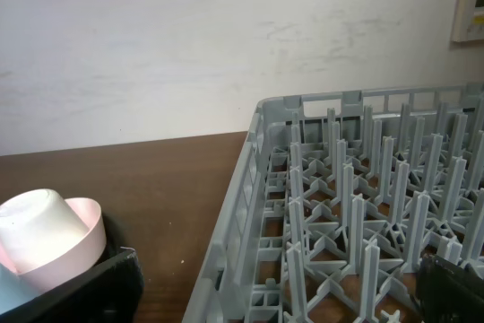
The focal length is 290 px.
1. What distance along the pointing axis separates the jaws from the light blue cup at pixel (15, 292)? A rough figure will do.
9 centimetres along the approach axis.
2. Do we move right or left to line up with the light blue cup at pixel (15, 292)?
The light blue cup at pixel (15, 292)? left.
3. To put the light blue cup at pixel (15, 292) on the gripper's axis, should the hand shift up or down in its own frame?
Move down.
